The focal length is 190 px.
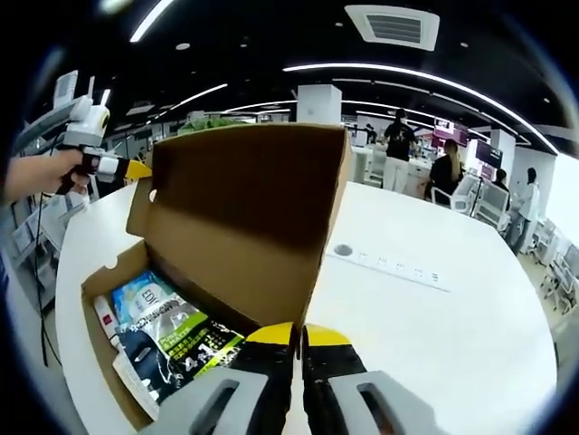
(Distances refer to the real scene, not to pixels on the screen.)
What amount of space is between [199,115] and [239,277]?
22.854 ft

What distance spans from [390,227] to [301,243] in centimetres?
43.3

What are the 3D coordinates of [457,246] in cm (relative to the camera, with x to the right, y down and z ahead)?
(46.3, 3.9, 40.9)

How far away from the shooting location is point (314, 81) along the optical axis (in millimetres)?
4133

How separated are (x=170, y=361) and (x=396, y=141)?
2.83 m

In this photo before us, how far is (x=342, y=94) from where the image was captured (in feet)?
15.83

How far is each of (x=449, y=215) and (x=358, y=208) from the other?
43.9 cm

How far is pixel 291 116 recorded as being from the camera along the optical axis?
5240 millimetres

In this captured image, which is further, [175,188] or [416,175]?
[416,175]

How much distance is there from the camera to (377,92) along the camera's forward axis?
13.959 ft

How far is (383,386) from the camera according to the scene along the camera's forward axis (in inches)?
1.80

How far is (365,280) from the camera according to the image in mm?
319

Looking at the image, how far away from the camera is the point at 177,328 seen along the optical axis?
0.16 m

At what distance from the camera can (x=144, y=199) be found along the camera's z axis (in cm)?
23.5

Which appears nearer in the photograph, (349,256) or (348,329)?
(348,329)

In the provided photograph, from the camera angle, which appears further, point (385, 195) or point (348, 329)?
point (385, 195)

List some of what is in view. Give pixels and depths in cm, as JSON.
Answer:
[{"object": "shoe box", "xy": [240, 195], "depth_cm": 17.4}, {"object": "inset socket strip", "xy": [388, 265], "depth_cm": 35.2}, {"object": "white table", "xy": [434, 307], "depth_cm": 24.9}]

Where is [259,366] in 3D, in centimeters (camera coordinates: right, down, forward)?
(-1.5, 5.4, 6.3)
